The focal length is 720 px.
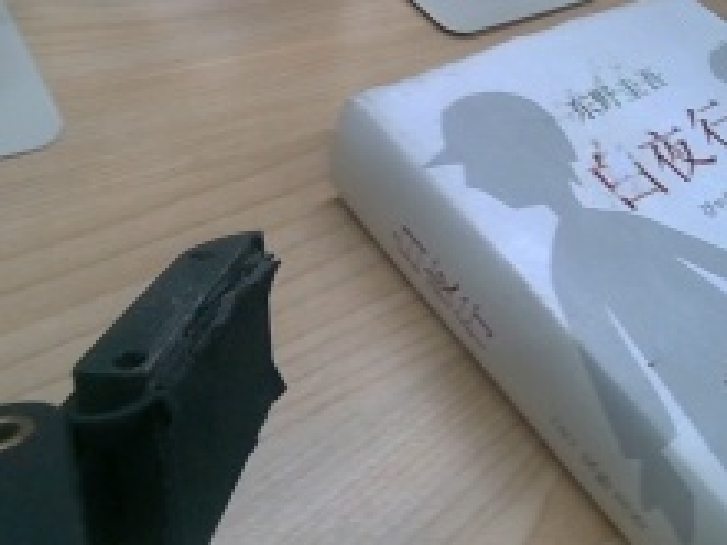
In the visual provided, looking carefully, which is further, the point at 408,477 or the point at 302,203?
the point at 302,203

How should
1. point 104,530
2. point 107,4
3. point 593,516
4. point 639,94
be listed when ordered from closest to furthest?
point 104,530 → point 593,516 → point 639,94 → point 107,4

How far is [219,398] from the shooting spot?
0.258 feet

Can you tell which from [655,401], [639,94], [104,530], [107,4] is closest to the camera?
[104,530]

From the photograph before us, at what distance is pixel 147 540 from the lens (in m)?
0.067

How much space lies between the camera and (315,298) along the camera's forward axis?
19.7 centimetres

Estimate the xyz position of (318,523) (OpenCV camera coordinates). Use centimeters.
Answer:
(-0.9, 5.5, 16.3)

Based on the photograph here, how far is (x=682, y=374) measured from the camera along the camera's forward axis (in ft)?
0.491

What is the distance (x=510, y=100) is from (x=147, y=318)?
14.4 cm

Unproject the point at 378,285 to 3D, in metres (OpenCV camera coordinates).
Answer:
(0.005, 0.004, 0.202)

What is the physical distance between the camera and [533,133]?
188 millimetres

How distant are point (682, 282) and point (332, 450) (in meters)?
0.092

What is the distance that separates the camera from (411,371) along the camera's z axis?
0.616ft

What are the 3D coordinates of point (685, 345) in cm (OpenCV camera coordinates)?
(7.2, 1.6, 15.4)

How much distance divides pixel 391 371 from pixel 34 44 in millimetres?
162

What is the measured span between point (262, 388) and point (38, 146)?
6.17 inches

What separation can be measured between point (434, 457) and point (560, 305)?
49 millimetres

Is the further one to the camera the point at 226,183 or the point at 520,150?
the point at 226,183

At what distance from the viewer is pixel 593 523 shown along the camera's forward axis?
0.556ft

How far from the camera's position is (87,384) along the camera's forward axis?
0.218ft

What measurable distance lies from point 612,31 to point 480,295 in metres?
0.111

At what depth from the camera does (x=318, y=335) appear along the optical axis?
0.191 meters

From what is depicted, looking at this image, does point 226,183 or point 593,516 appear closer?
point 593,516
